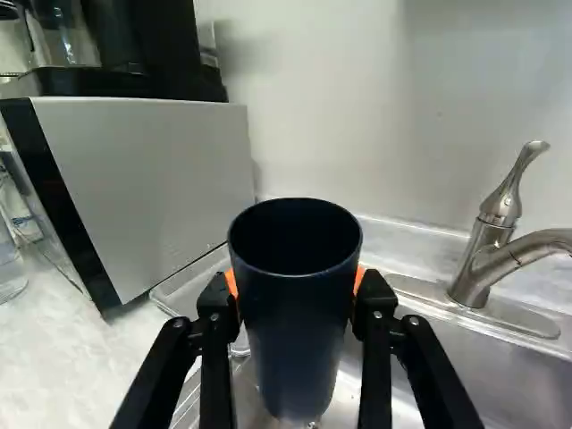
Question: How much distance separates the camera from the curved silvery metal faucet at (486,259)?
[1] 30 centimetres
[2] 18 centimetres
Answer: 1

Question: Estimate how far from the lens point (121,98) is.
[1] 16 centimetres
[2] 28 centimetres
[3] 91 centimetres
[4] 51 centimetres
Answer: 2

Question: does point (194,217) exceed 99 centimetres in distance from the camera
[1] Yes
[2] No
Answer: 2

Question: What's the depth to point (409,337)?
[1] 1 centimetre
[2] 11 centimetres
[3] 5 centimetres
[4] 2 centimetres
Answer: 2

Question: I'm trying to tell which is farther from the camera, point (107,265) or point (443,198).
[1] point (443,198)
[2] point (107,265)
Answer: 1

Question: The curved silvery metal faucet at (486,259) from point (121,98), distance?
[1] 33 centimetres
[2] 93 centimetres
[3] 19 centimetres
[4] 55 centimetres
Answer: 4

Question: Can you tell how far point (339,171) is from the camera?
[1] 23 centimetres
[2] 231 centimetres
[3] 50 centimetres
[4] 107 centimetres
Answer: 3

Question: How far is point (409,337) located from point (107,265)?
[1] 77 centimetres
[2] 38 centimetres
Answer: 2

